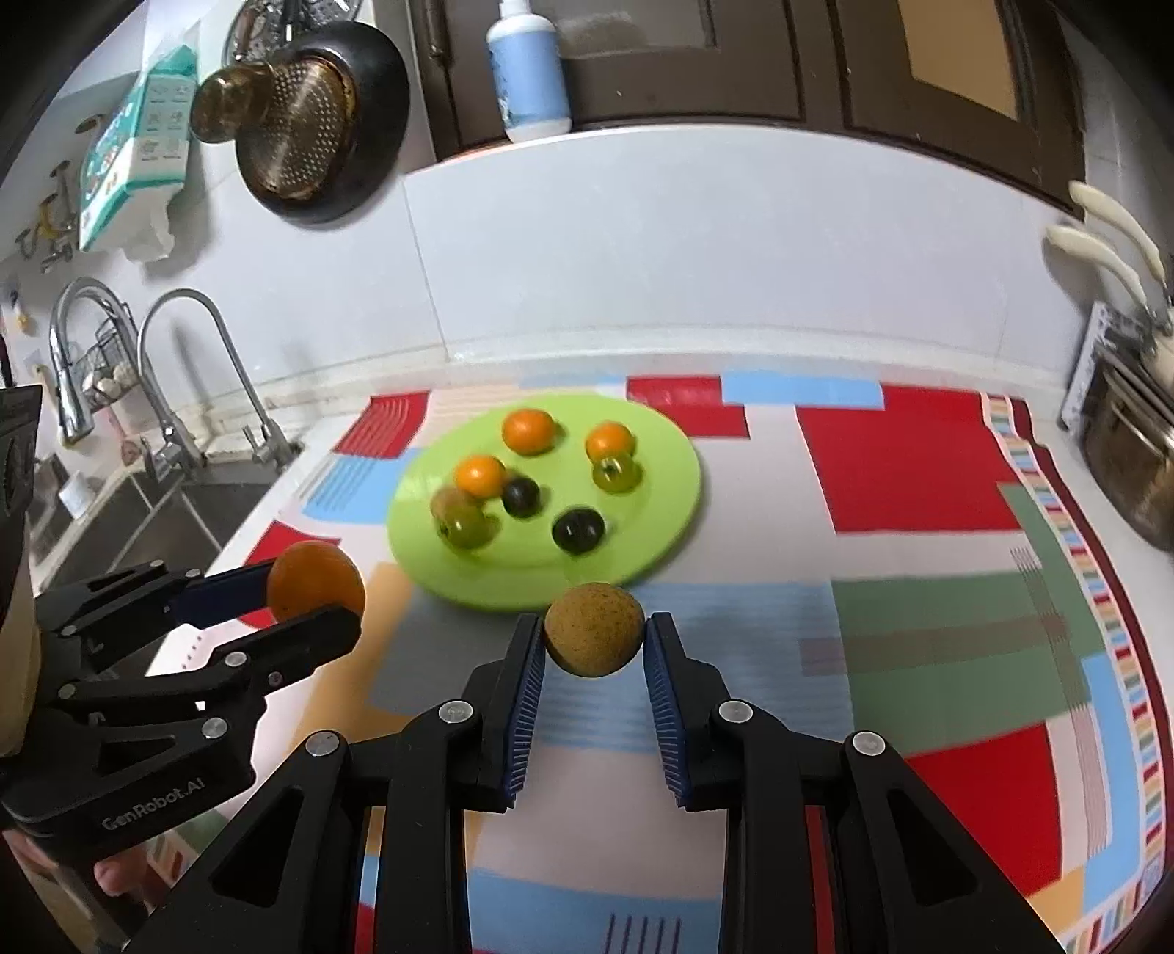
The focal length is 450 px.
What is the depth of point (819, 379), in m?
0.364
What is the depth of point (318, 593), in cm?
14.7
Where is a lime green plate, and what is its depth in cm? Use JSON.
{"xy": [519, 571], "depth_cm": 26.0}
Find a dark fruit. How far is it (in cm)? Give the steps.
Position in the image: (577, 531)
Edges: (561, 548), (597, 512)
Apparent span = √((597 - 561)² + (548 - 512)²) = 51 px
Physical span ≈ 2.9 cm
Distance = focal length × physical span / apparent span = 450 × 2.9 / 51 = 25.6 cm
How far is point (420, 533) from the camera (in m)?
0.285
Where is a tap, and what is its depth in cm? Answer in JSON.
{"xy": [275, 448], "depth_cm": 43.1}
